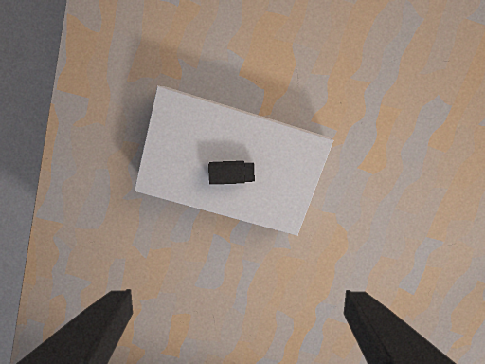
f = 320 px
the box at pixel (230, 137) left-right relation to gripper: left
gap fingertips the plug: 23.5 cm
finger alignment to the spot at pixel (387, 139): 18.9 cm to the right, 2.5 cm up
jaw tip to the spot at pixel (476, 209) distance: 44.7 cm
